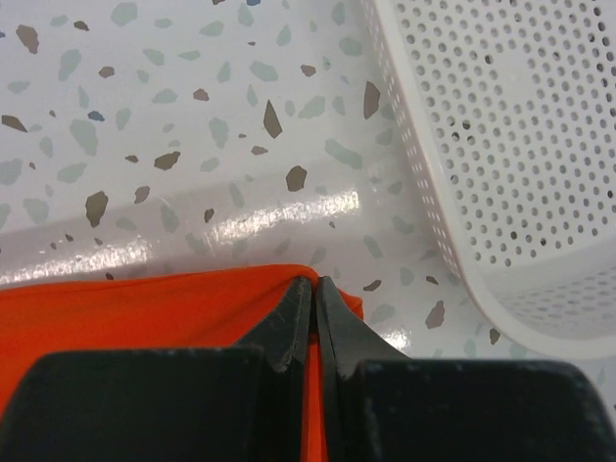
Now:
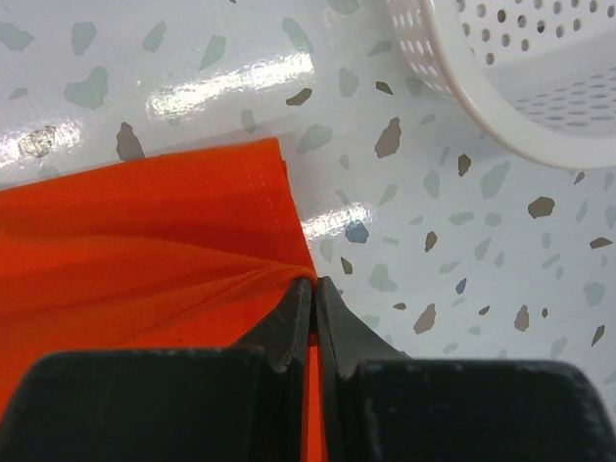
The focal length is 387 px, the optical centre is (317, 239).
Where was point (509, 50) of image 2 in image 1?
[522, 257]
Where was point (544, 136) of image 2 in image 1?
[541, 338]
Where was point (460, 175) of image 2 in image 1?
[492, 344]
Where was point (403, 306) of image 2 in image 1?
hidden
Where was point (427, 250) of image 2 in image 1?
hidden
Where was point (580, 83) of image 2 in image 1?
[577, 283]
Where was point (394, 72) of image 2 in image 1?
[439, 270]
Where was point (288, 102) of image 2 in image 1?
[365, 288]
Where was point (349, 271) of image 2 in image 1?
hidden
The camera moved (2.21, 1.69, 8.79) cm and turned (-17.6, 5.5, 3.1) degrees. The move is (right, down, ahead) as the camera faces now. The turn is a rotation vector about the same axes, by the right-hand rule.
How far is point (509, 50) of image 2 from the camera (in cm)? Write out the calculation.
Same point in image 1: (522, 257)
Lens distortion: small
Corrected for the turn = (522, 257) rotated by (17.6, -5.5, -3.1) degrees = (480, 127)
Disparity in y = 127 - 50 = 77 px
Pixels from centre = 127 - 239 = -112 px
Depth = (focal length * move down - pixels from centre * move ahead) / disparity = (387 * 1.69 - (-112) * 8.79) / 77 = (654.03 - (-984.48)) / 77 = 1638.51 / 77 = 21.3 cm
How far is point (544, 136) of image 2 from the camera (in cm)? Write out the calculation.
Same point in image 1: (541, 338)
Lens distortion: small
Corrected for the turn = (541, 338) rotated by (17.6, -5.5, -3.1) degrees = (491, 205)
Disparity in y = 205 - 136 = 69 px
Pixels from centre = 205 - 239 = -34 px
Depth = (focal length * move down - pixels from centre * move ahead) / disparity = (387 * 1.69 - (-34) * 8.79) / 69 = (654.03 - (-298.86)) / 69 = 952.89 / 69 = 13.8 cm
